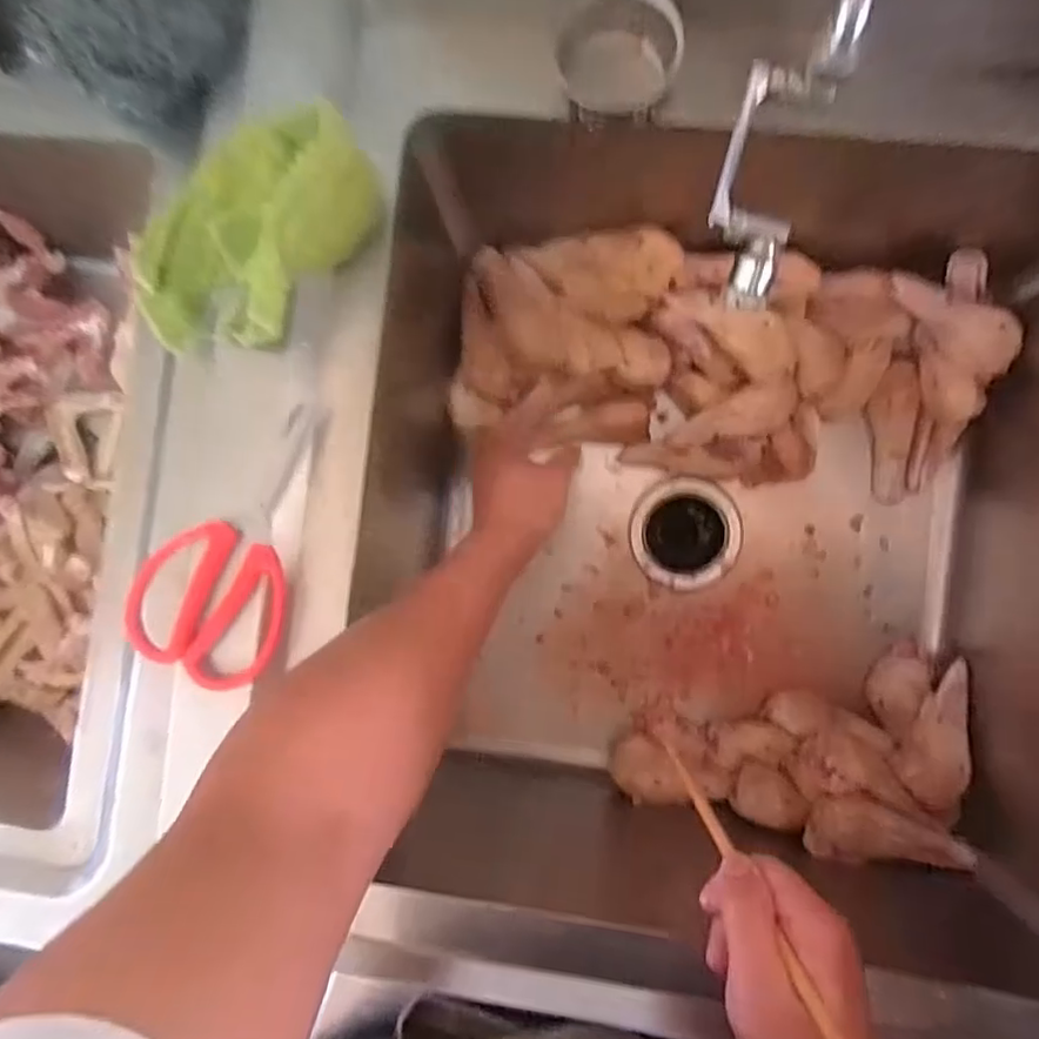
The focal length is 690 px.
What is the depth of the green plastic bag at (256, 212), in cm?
41.9
